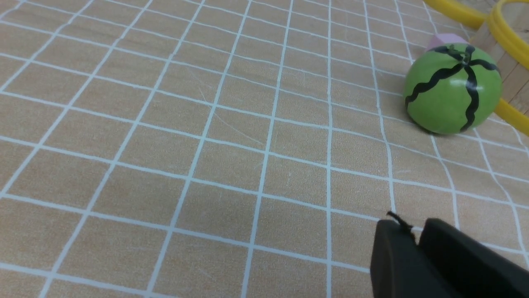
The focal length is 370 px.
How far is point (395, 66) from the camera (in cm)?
40.6
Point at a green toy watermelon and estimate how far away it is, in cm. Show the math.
Position in the image: (454, 86)
Opposite edges: (438, 46), (465, 129)
Size in the image = √((465 − 438)² + (129 − 46)²) = 87 px
True size ≈ 7.1 cm
Depth = focal length × true size ÷ size in the image = 370 × 7.1 ÷ 87 = 30.2 cm
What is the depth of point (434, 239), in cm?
10.2
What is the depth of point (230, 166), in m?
0.257
